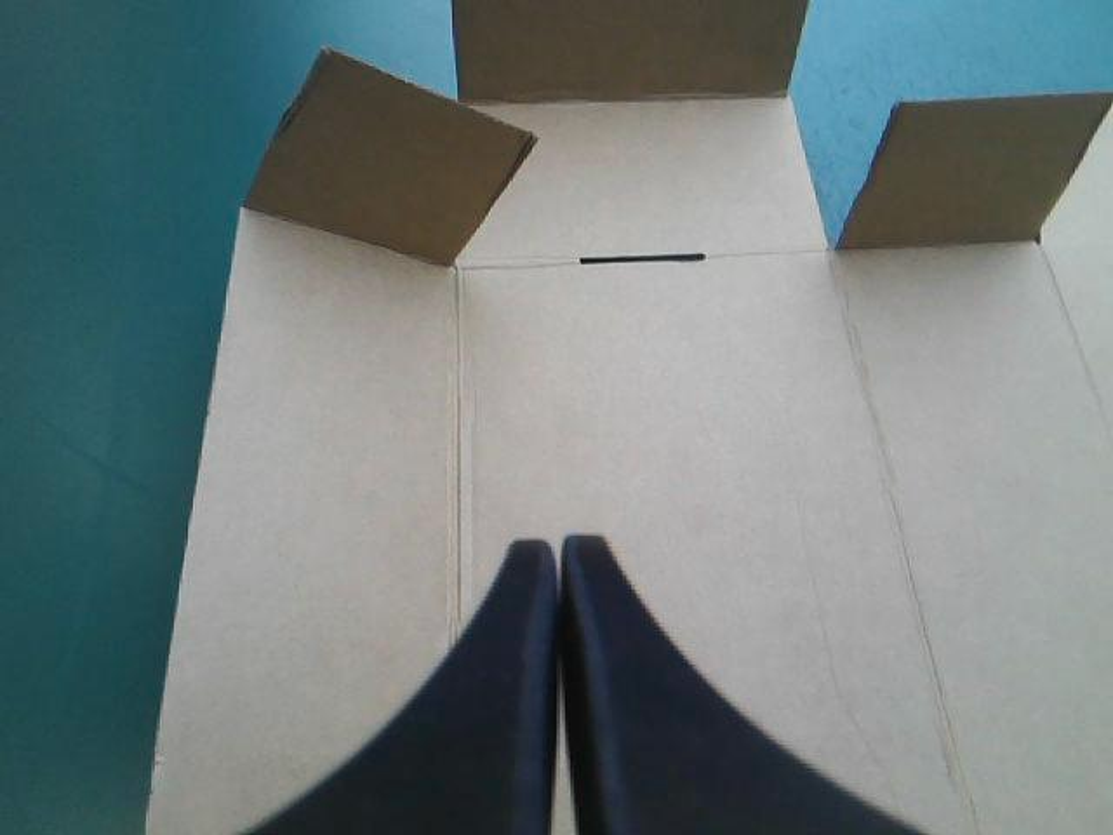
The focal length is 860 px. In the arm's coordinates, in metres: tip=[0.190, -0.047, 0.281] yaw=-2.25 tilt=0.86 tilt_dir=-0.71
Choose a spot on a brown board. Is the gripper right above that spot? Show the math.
Brown board: pixel (379, 160)
Spot straight below the gripper: (542, 752)
Offset right in the picture: about -0.064 m
Offset up in the picture: about 0.226 m
Picture right, in the arm's axes = (cos(yaw), sin(yaw)) = (cos(-2.25), sin(-2.25)) = (-0.628, -0.778)
Picture up, in the arm's axes = (-sin(yaw), cos(yaw)) = (0.778, -0.628)
Move = offset right * picture right + offset up * picture up = -0.064 * (-0.628, -0.778) + 0.226 * (0.778, -0.628) = (0.216, -0.092) m
Goal = tip + move = (0.190, -0.047) + (0.216, -0.092) = (0.406, -0.139) m
Length of the move = sqrt(0.216^2 + (-0.092)^2) = 0.235 m
Lined up (within 0.02 m)? 0.235 >= 0.02, so no
